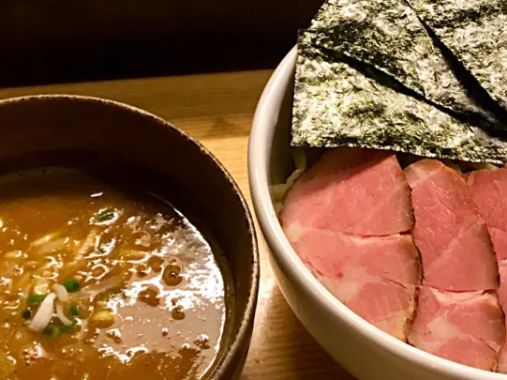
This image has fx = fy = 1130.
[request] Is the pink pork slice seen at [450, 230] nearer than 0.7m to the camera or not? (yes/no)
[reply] Yes.
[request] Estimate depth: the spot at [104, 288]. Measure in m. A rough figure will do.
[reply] Approximately 0.41m.
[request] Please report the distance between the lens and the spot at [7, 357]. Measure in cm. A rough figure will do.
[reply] Approximately 39cm.
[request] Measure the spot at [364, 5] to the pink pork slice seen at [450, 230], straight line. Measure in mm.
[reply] Approximately 101mm.
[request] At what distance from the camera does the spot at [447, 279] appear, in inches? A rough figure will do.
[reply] Approximately 16in.
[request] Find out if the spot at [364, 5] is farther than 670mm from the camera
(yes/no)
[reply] No.
